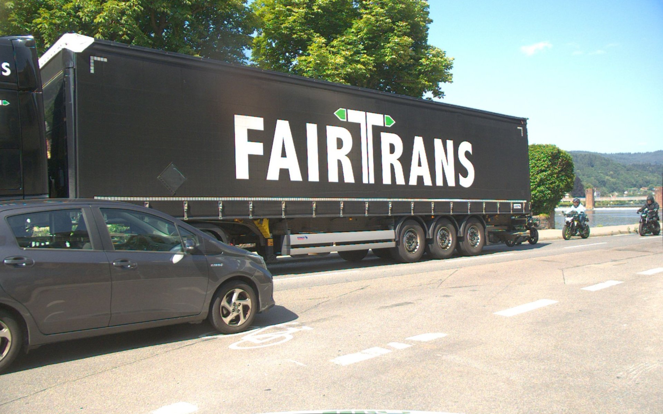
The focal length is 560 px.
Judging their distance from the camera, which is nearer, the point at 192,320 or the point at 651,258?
the point at 192,320

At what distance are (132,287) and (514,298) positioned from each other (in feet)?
18.5

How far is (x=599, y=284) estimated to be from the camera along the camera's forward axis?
9949 mm

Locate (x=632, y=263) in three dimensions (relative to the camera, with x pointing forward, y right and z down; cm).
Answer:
(1328, 705, 135)

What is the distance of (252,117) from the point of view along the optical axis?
11.0m

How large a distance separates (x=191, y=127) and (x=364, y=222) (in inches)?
205

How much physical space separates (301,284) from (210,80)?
4016mm

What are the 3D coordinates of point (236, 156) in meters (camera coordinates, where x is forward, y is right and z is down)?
(10.66, -1.93, -0.86)

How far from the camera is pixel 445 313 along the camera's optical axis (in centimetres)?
754

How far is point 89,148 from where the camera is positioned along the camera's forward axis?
29.6ft

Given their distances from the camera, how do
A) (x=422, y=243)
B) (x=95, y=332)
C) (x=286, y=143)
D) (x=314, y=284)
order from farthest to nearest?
(x=422, y=243), (x=286, y=143), (x=314, y=284), (x=95, y=332)

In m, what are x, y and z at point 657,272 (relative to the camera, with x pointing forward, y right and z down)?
(11.64, 6.69, 1.36)

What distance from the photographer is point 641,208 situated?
24913 millimetres

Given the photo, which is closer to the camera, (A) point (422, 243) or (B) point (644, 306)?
(B) point (644, 306)

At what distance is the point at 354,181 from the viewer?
1273cm

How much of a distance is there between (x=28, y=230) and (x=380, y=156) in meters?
9.06

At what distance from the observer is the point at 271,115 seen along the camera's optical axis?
11.2 meters

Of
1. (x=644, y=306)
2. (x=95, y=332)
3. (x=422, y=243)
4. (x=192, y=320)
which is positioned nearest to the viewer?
(x=95, y=332)

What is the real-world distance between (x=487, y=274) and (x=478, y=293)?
235 centimetres

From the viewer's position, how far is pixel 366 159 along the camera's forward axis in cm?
1301

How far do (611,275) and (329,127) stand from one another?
646 cm

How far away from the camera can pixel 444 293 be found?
9.01 m

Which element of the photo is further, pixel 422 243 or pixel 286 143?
pixel 422 243
